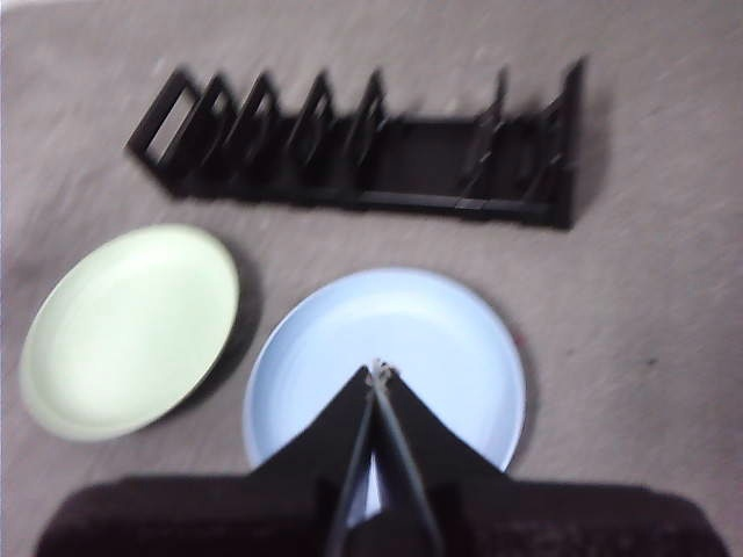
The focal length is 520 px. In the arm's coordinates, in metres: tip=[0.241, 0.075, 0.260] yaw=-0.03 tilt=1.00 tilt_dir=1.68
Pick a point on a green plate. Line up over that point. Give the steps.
Green plate: pixel (130, 331)
Where the gripper would land: (458, 539)
Offset right in the picture ≈ -0.284 m
Offset up in the picture ≈ 0.178 m
Picture right, in the arm's axes = (cos(yaw), sin(yaw)) = (cos(-0.03), sin(-0.03)) = (1.000, -0.030)
Picture up, in the arm's axes = (-sin(yaw), cos(yaw)) = (0.030, 1.000)
Move = offset right × picture right + offset up × picture up = -0.284 × (1.000, -0.030) + 0.178 × (0.030, 1.000) = (-0.279, 0.187) m
Goal = tip + move = (0.241, 0.075) + (-0.279, 0.187) = (-0.038, 0.262) m
Distance to move = √((-0.279)² + 0.187²) = 0.336 m
Lined up to begin with (within 0.02 m)? 0.336 ≥ 0.02, so no
